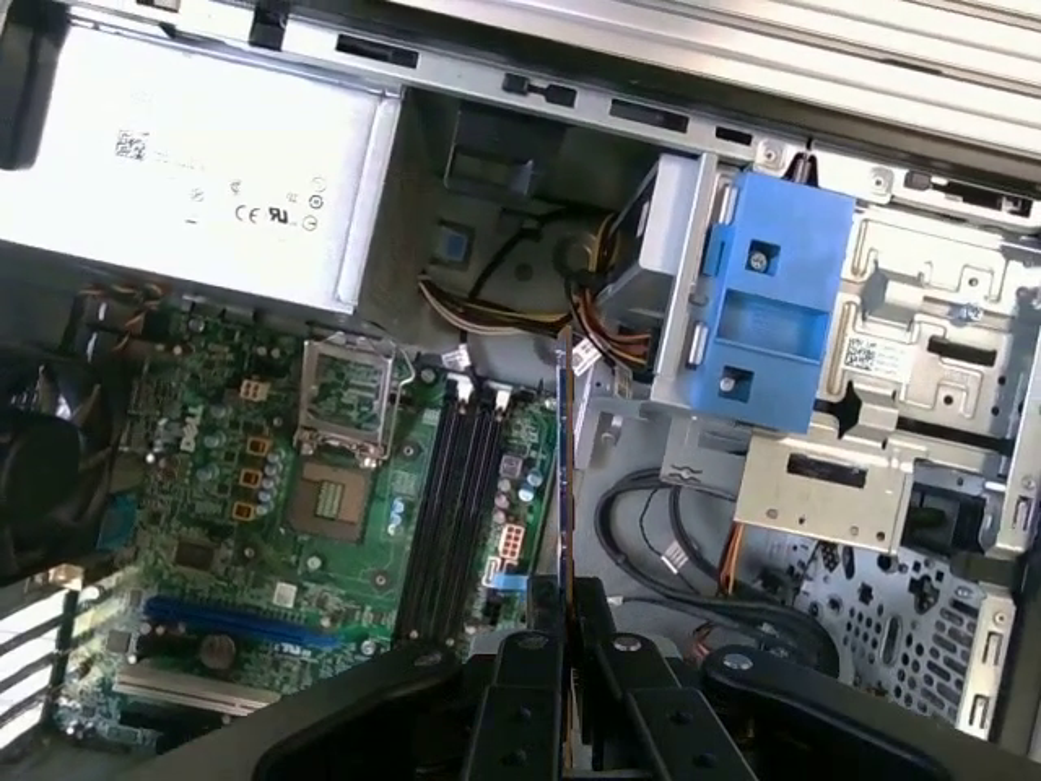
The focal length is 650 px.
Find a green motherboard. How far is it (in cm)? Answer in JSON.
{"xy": [212, 537], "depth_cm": 35.0}
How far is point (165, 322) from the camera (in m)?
0.35
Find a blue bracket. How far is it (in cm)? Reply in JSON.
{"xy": [775, 301], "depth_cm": 21.5}
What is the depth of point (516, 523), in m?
0.36
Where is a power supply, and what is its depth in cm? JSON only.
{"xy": [179, 163], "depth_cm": 21.6}
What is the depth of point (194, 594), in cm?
35.8
